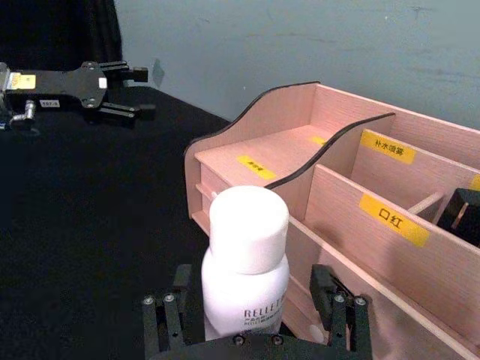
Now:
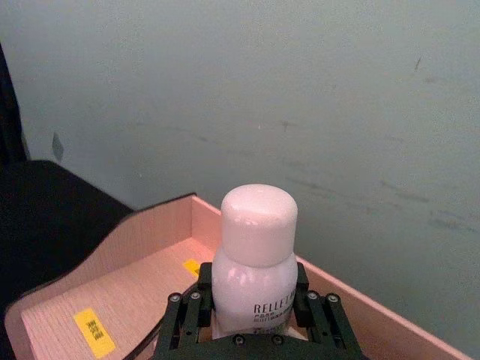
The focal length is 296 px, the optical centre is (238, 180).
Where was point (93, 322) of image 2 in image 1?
[252, 162]
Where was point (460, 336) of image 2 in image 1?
out of view
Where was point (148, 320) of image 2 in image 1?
[294, 165]
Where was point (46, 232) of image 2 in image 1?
[166, 133]
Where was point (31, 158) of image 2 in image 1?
[128, 87]
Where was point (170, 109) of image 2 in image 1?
[287, 14]
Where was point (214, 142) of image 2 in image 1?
[331, 42]
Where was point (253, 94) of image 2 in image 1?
out of view
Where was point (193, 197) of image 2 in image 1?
[317, 85]
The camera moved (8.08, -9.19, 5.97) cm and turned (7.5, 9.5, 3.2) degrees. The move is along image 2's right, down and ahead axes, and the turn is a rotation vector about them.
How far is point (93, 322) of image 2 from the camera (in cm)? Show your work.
Match in image 1: (252, 162)
Lens distortion: small
Without the rotation = (252, 162) rotated by (-7.5, -9.5, -3.2) degrees = (203, 202)
Parallax in y = 202 - 322 = -120 px
Pixels from centre = 202 - 180 = 22 px
Depth = (focal length * move down - pixels from centre * move ahead) / parallax = (296 * (-9.19) - 22 * 5.97) / (-120) = (-2720.24 - 131.34) / (-120) = -2851.58 / (-120) = 23.8 cm
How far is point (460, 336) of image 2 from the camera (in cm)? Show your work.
Match in image 1: out of view, so can't triangulate
Estimated depth ≈ 26.3 cm
